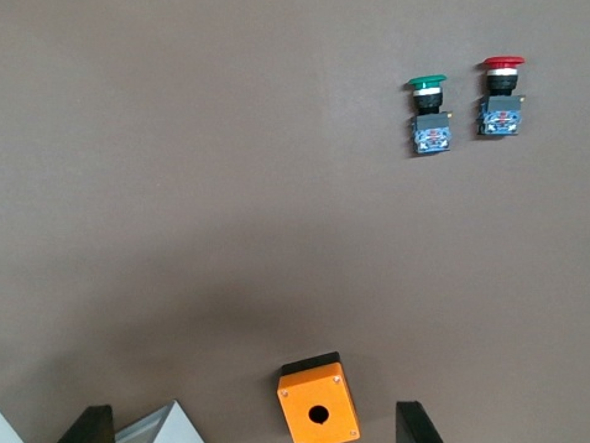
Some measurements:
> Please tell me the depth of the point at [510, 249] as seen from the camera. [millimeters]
536 mm
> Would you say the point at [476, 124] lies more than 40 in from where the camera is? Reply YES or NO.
NO
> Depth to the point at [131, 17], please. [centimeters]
52.4 cm
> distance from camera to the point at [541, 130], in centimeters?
51.5 cm
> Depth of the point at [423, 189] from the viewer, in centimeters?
53.2 cm
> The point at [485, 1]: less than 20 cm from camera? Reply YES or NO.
NO
